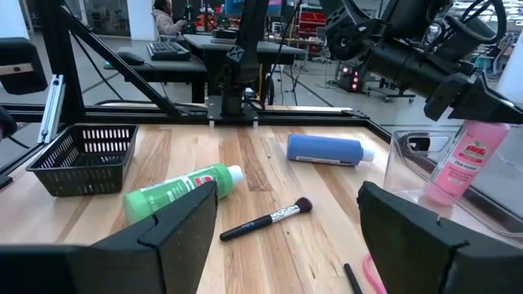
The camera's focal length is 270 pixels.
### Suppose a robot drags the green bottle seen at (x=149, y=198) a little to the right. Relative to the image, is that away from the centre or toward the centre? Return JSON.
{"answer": "toward the centre"}

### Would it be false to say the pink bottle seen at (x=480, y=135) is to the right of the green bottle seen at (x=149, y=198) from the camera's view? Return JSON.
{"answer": "no"}

